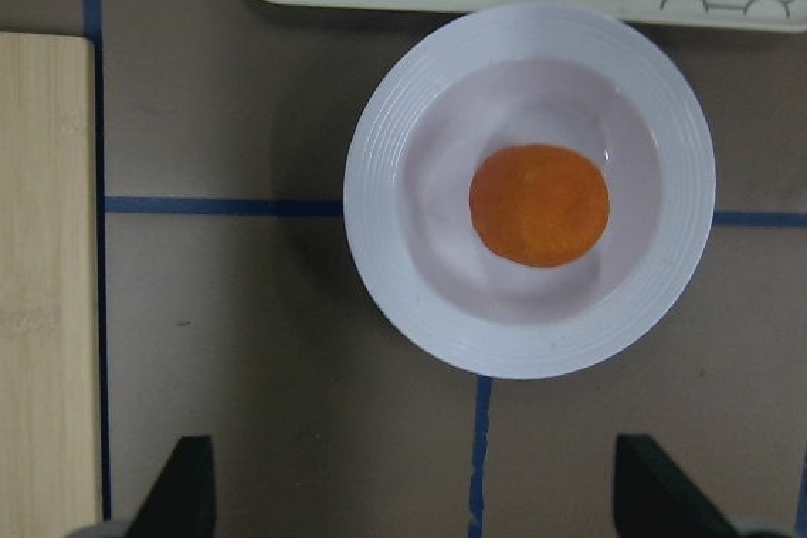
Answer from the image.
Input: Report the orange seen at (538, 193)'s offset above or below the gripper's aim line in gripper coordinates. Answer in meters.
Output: You'd move 0.05 m up.
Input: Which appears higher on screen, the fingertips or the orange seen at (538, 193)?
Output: The orange seen at (538, 193) is higher in the image.
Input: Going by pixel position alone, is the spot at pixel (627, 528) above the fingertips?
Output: No.
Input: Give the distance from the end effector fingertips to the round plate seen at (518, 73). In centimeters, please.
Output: 27 cm in a straight line.
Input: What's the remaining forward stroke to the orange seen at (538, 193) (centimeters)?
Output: The orange seen at (538, 193): 19 cm.
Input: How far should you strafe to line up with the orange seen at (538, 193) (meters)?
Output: Probably 0.08 m to the right.
